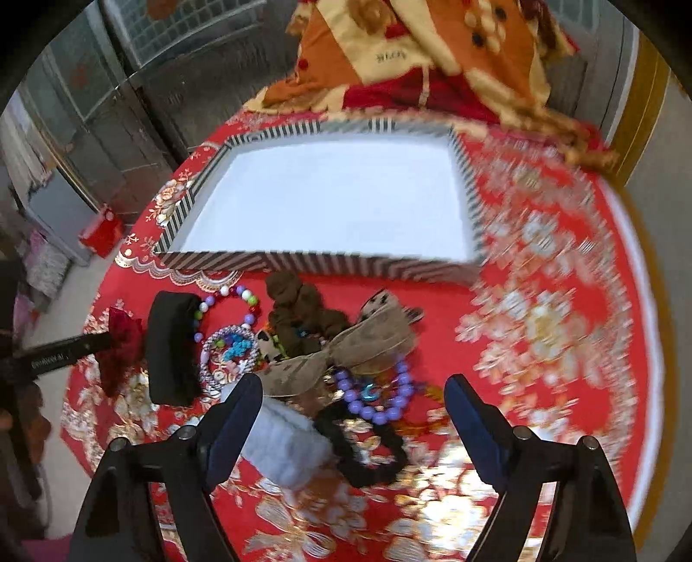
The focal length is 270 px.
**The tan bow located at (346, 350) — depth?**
Approx. 6.6in.

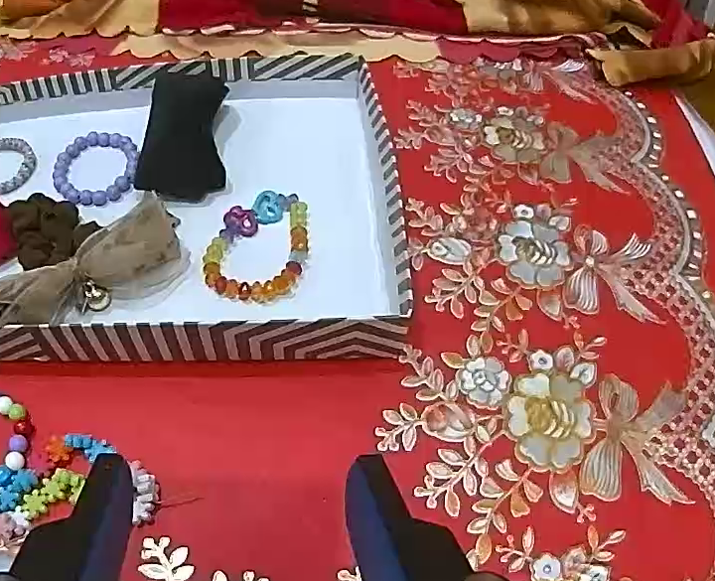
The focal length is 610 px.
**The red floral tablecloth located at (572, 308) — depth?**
Approx. 13.1in.

